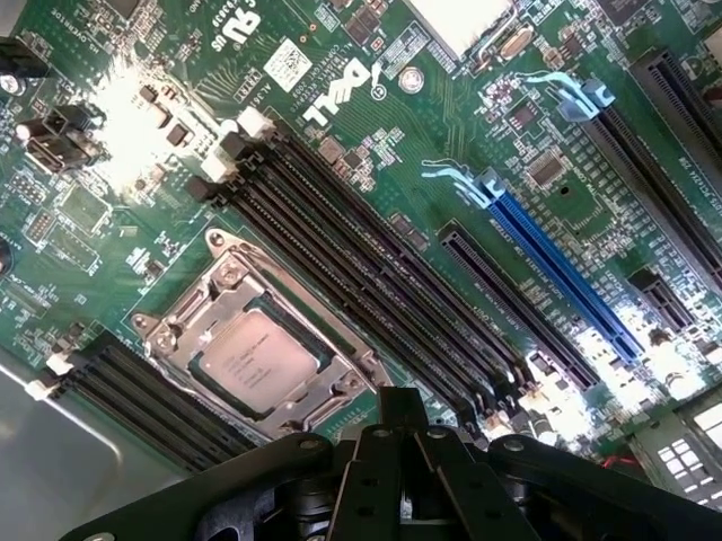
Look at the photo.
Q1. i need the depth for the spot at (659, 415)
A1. 19.1 centimetres from the camera.

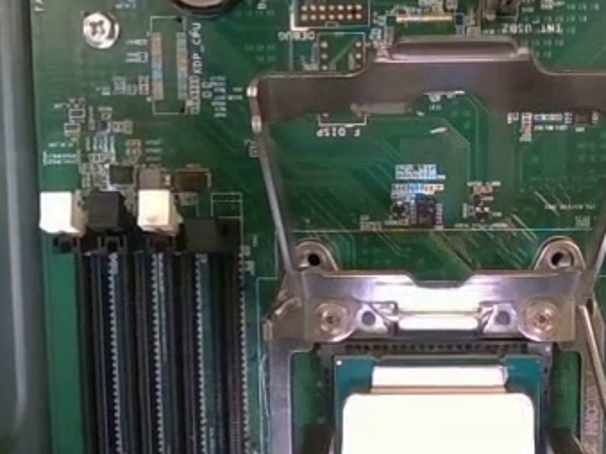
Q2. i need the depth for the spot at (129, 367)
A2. 16.2 centimetres from the camera.

